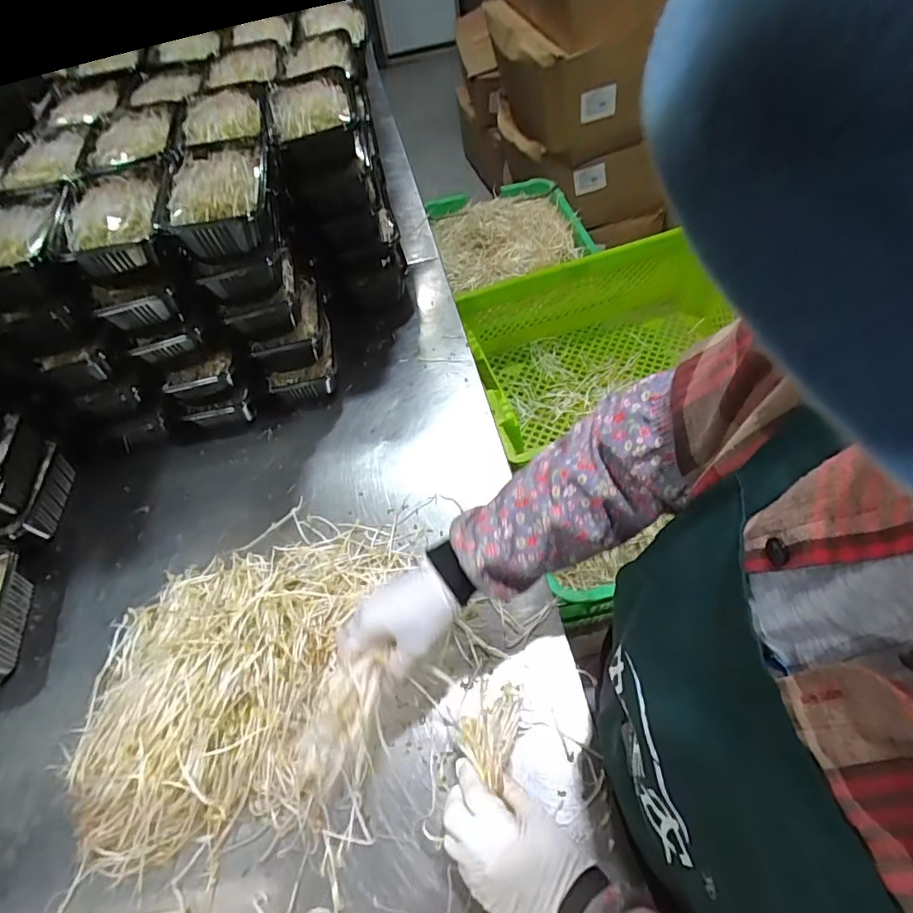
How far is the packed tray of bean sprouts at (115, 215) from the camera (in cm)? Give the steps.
Edge pixels: (115, 173), (115, 278)
Real size ≈ 12.6 cm
Apparent size = 278 - 173 = 105 px
Focal length ≈ 520 px
Depth = focal length * real size / apparent size = 520 * 12.6 / 105 = 62.4 cm
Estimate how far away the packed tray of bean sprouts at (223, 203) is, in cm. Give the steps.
Edge pixels: (224, 147), (224, 261)
Real size ≈ 13.7 cm
Apparent size = 261 - 147 = 114 px
Depth = focal length * real size / apparent size = 520 * 13.7 / 114 = 62.5 cm
